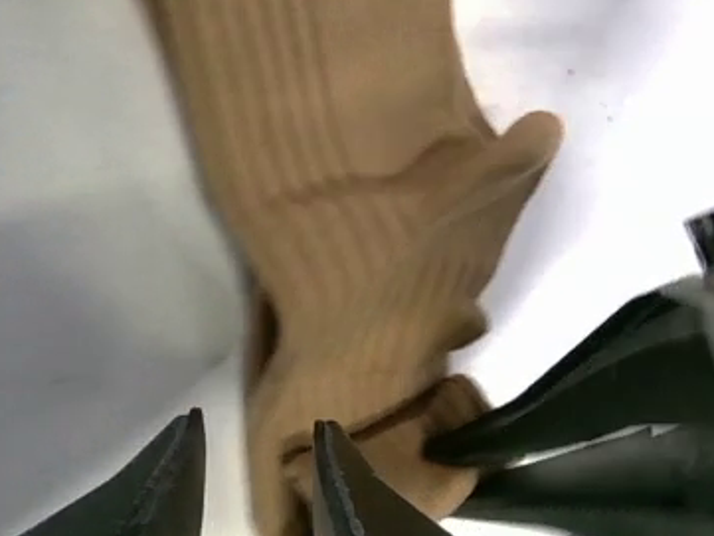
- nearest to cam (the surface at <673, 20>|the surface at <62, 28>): surface at <62, 28>
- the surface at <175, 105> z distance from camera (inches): 5.6
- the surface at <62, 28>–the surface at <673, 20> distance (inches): 9.5
